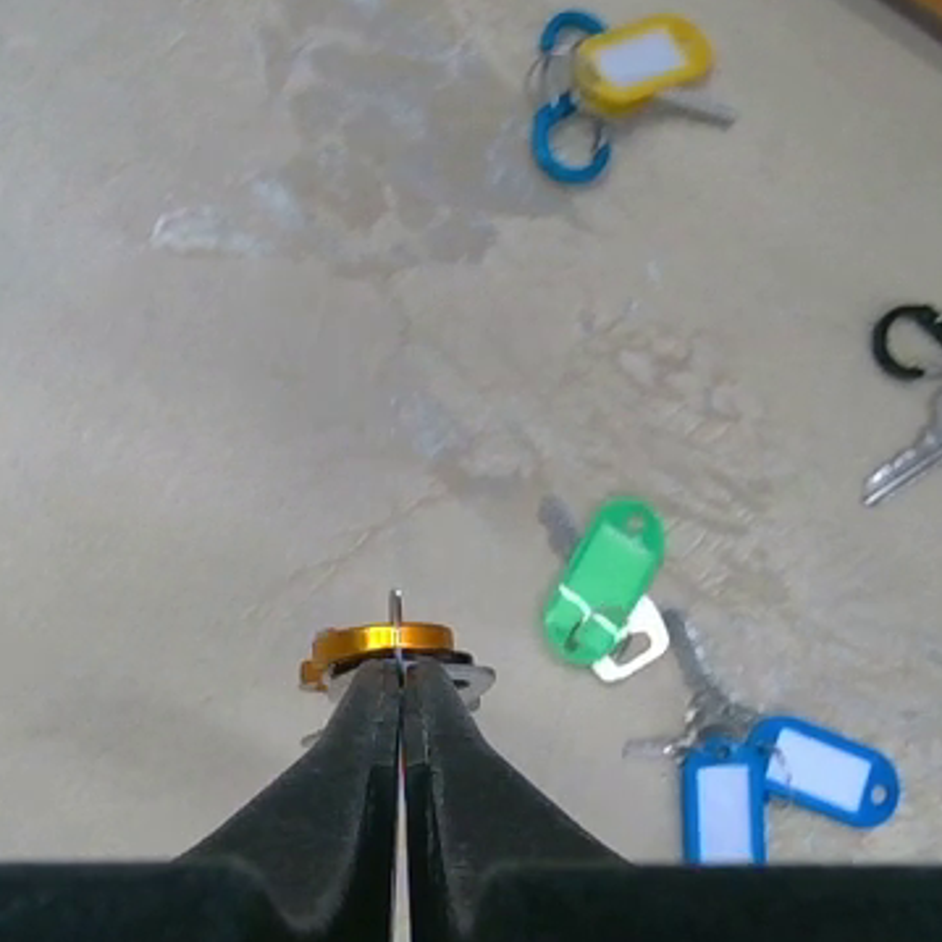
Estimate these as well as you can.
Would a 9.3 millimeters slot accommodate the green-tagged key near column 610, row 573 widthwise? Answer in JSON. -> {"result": false}
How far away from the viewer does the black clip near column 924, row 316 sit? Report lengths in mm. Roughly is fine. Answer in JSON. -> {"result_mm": 301}
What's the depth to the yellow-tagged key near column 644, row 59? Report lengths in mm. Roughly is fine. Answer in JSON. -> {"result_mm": 290}
